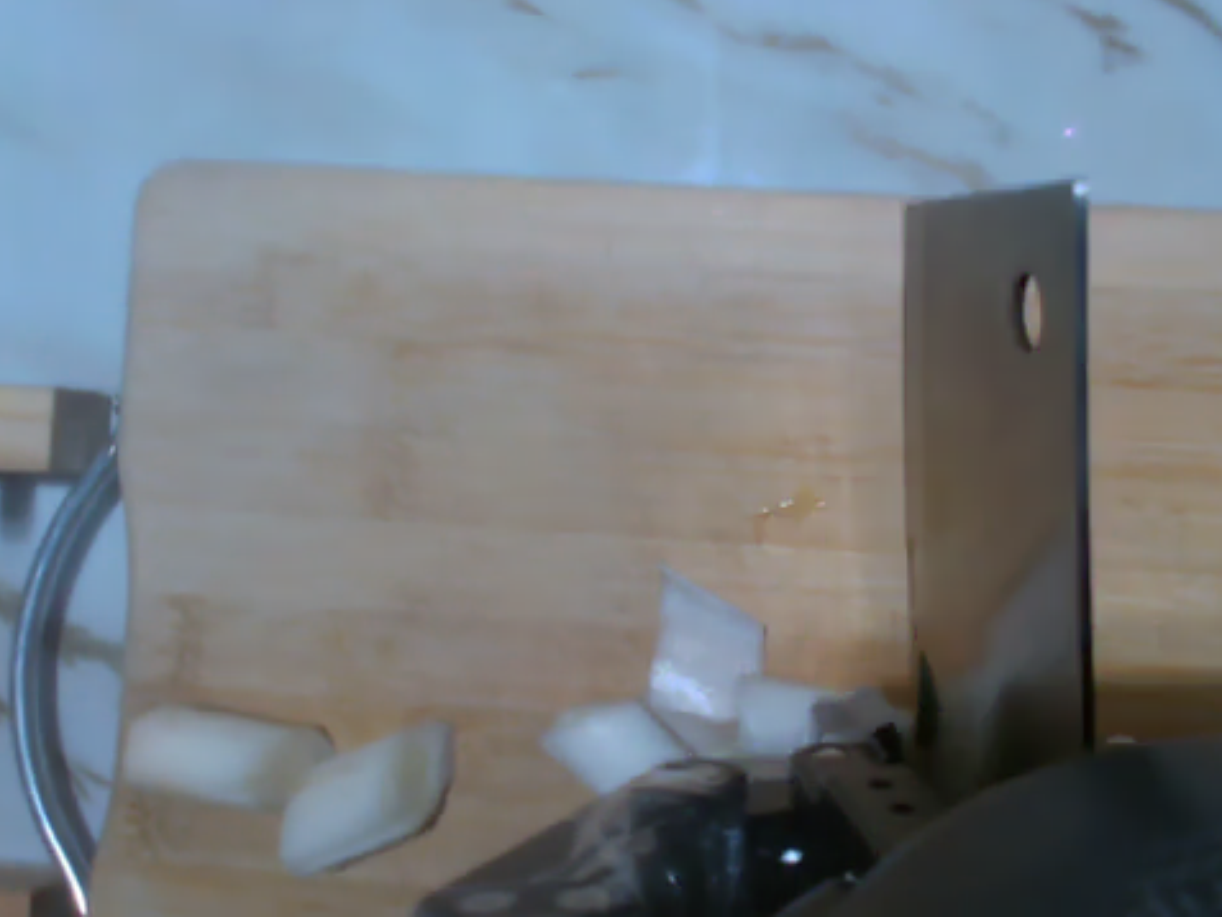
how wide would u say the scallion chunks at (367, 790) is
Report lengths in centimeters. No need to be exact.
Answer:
Roughly 2 cm.
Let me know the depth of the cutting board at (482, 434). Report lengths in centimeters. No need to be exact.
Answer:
26 cm.
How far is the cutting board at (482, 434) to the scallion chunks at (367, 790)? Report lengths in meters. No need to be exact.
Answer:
0.08 m or so.
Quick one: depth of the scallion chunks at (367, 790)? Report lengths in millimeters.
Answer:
That's 242 mm.
